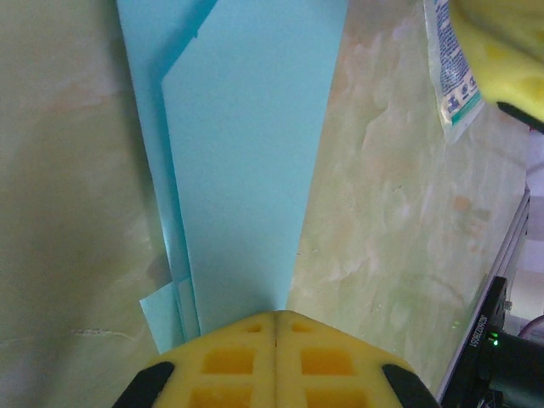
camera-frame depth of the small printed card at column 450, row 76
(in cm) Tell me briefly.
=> It's roughly 17.4 centimeters from the lens.
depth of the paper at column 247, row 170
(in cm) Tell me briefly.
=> Roughly 8.2 centimeters from the viewpoint.
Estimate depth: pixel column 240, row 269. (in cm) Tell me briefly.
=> That's 8.4 centimeters.
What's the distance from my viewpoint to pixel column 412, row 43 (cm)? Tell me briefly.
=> The camera is 14.8 centimeters from pixel column 412, row 43.
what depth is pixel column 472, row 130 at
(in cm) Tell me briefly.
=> Roughly 23.7 centimeters from the viewpoint.
